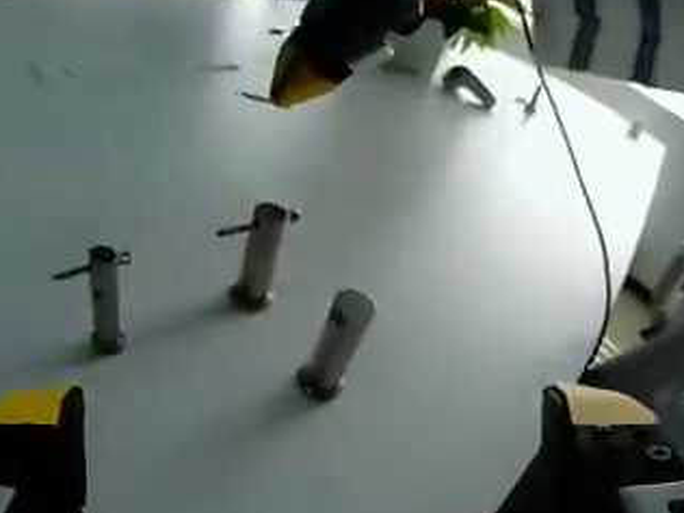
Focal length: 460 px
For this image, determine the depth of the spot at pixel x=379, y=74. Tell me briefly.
80.1 cm from the camera.
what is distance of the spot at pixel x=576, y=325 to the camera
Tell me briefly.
Looks like 36.2 cm.
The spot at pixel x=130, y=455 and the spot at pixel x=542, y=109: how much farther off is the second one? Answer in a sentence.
The spot at pixel x=542, y=109 is farther by 86.3 cm.
